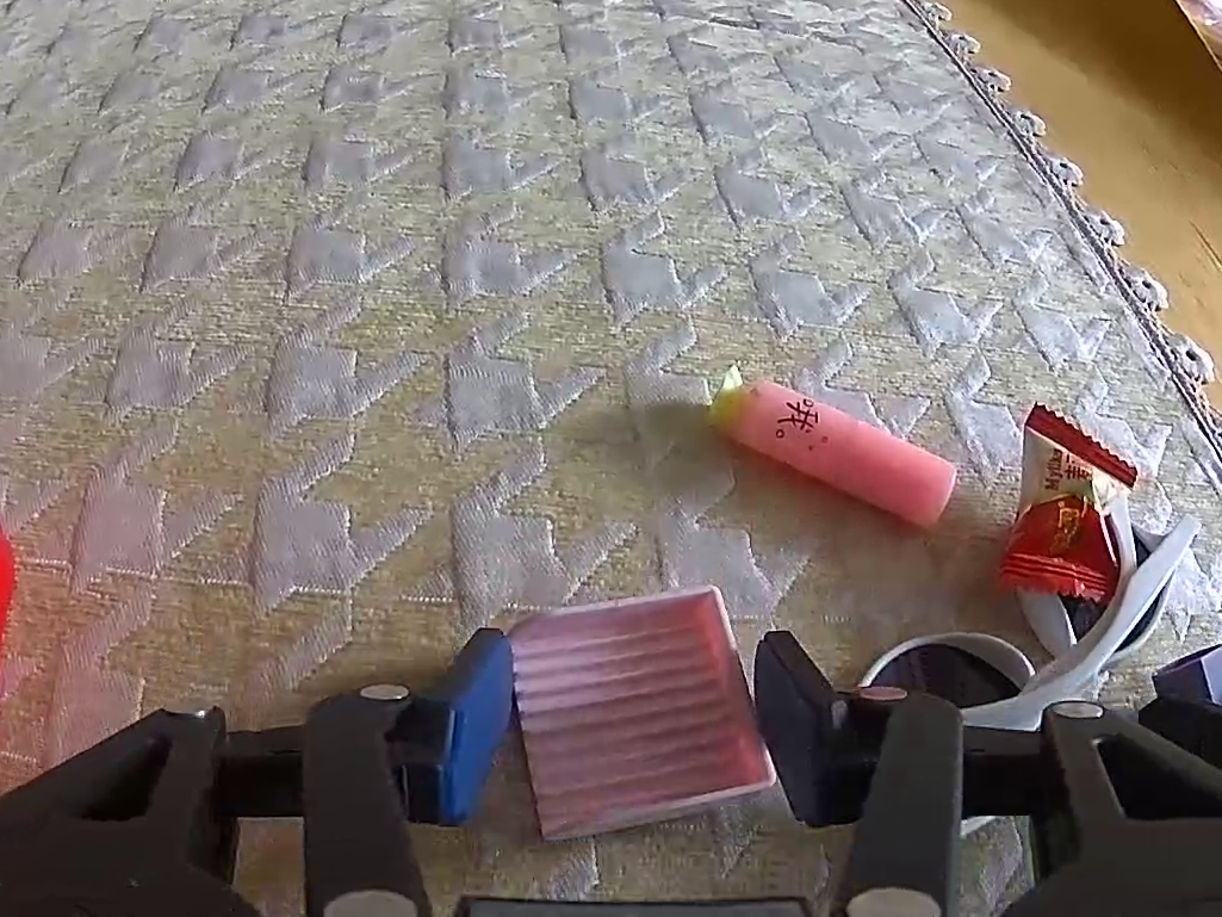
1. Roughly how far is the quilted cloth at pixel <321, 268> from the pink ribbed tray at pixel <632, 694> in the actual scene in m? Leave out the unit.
0.14
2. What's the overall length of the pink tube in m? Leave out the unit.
0.06
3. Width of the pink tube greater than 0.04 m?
No.
